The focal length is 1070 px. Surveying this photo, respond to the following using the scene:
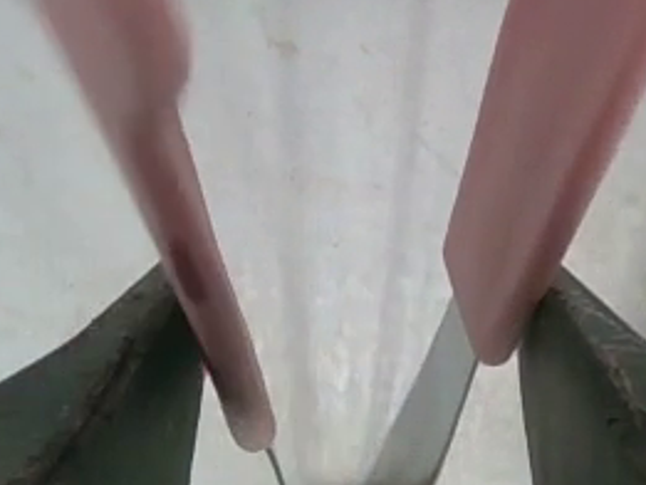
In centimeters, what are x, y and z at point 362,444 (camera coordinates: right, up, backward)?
(0.9, -4.5, -24.4)

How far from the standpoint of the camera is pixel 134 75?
21.1cm

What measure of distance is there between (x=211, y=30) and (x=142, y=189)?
3.5 cm

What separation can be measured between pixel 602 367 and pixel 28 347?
0.524ft

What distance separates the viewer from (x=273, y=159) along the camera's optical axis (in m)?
0.220

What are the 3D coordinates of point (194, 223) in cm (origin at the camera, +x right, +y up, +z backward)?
(-2.6, 0.4, -22.1)

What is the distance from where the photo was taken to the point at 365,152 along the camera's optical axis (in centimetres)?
22.1

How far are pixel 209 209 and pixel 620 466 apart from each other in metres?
0.148

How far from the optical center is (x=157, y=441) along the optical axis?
0.111 metres

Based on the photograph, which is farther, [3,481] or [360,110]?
[360,110]

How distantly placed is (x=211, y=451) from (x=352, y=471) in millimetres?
32

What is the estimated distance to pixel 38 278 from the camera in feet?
0.744

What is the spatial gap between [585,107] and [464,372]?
0.066 meters

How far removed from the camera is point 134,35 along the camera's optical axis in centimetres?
20.8

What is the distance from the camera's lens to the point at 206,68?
8.39 inches

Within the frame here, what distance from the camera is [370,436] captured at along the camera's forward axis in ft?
0.800

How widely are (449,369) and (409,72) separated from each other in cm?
6.8

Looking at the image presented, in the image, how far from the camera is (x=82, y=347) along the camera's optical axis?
109 millimetres

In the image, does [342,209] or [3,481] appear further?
[342,209]

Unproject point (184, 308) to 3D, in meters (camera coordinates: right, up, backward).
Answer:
(-0.015, -0.007, -0.123)
